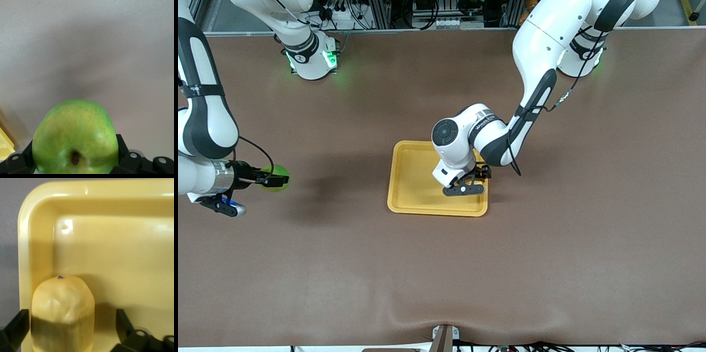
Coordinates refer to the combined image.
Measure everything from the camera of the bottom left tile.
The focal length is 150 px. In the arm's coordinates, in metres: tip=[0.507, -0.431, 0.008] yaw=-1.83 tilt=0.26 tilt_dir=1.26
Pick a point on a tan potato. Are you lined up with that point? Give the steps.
Tan potato: at (62, 311)
Spot straight below the gripper: (73, 319)
Gap right in the picture ~ 0.003 m
Gap up in the picture ~ 0.023 m
Picture right, in the arm's axes = (cos(yaw), sin(yaw)) = (cos(-1.83), sin(-1.83)) = (-0.256, -0.967)
Picture up, in the arm's axes = (-sin(yaw), cos(yaw)) = (0.967, -0.256)
Move = gap right * picture right + gap up * picture up = 0.003 * (-0.256, -0.967) + 0.023 * (0.967, -0.256) = (0.021, -0.009) m
Target = tip + move = (0.507, -0.431) + (0.021, -0.009) = (0.528, -0.440) m
Distance to move = sqrt(0.021**2 + (-0.009)**2) = 0.023 m
Lined up (within 0.02 m)? 0.023 >= 0.02, so no
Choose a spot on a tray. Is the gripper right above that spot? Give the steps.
Tray: at (132, 244)
Spot straight below the gripper: (73, 319)
Gap right in the picture ~ 0.062 m
Gap up in the picture ~ 0.079 m
Picture right, in the arm's axes = (cos(yaw), sin(yaw)) = (cos(-1.83), sin(-1.83)) = (-0.256, -0.967)
Picture up, in the arm's axes = (-sin(yaw), cos(yaw)) = (0.967, -0.256)
Move = gap right * picture right + gap up * picture up = 0.062 * (-0.256, -0.967) + 0.079 * (0.967, -0.256) = (0.061, -0.080) m
Target = tip + move = (0.507, -0.431) + (0.061, -0.080) = (0.568, -0.511) m
Distance to move = sqrt(0.061**2 + (-0.080)**2) = 0.101 m
Lined up (within 0.02 m)? 0.101 >= 0.02, so no
